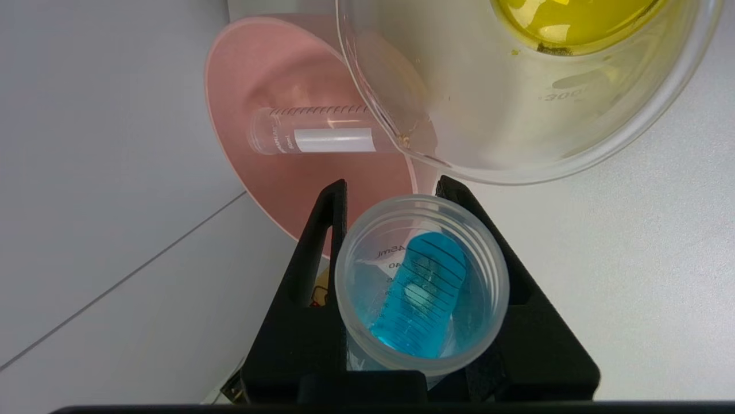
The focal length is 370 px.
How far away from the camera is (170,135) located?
0.297 metres

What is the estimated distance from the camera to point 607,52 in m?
0.157

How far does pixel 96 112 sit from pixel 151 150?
0.054m

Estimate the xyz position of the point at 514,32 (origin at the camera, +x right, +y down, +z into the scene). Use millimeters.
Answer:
(71, -80, 172)

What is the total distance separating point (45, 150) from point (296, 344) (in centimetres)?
24.5

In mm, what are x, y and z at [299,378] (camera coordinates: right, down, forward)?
(-11, 31, 65)

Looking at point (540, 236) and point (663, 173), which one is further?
point (540, 236)

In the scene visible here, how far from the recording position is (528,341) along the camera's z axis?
0.229ft

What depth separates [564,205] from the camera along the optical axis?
0.221 meters

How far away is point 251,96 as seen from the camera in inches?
9.51

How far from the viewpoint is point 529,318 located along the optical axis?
7.4 centimetres

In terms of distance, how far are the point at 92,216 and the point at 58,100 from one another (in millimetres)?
94

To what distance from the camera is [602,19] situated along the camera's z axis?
0.500ft

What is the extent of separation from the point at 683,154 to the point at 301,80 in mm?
213

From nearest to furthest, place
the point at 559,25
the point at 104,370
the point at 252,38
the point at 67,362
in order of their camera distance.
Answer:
the point at 559,25 < the point at 252,38 < the point at 67,362 < the point at 104,370

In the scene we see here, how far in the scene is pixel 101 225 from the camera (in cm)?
28.5

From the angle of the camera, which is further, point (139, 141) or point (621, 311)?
point (139, 141)

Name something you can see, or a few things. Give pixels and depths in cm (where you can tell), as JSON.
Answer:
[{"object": "pink bowl", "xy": [276, 87], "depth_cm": 24.7}, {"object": "beaker", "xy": [517, 114]}]
